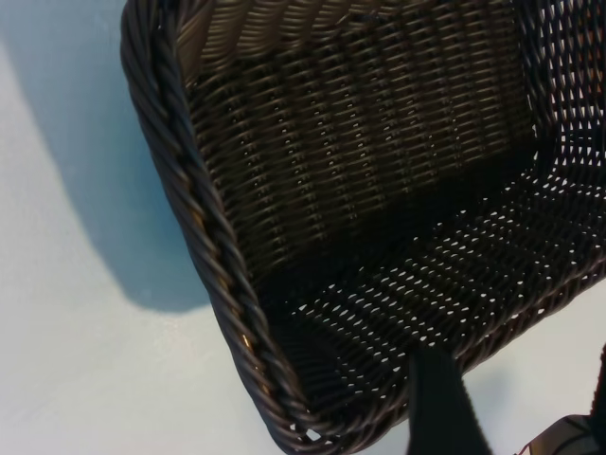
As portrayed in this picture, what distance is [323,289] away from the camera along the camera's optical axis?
0.977 ft

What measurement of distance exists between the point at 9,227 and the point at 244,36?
0.135 m

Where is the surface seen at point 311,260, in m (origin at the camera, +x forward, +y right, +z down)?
(0.290, 0.002, 0.027)

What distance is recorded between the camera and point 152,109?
0.165 metres

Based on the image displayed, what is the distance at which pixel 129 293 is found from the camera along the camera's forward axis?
0.820 ft

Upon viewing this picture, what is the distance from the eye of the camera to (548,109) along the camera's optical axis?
367 millimetres

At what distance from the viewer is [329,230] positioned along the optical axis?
0.293 meters

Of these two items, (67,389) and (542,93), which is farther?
(542,93)

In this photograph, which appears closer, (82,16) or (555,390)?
(82,16)

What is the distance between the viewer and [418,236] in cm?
32.9

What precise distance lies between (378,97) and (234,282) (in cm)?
16.5

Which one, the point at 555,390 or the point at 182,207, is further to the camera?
the point at 555,390

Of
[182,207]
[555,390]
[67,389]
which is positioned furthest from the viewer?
[555,390]

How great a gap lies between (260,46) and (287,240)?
104 mm

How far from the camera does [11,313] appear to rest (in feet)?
0.729

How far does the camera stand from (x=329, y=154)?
0.284 metres

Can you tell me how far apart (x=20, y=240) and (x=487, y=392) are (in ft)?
1.294

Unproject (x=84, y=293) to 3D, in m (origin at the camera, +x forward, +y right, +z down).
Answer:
(0.238, -0.108, 0.038)

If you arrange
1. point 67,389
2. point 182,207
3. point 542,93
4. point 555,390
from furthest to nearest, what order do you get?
point 555,390
point 542,93
point 67,389
point 182,207

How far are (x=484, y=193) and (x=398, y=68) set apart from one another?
12.0cm

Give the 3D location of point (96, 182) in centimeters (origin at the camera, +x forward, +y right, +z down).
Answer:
(23.0, -9.9, -1.5)

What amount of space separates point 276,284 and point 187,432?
0.101 meters

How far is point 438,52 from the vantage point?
1.028 ft
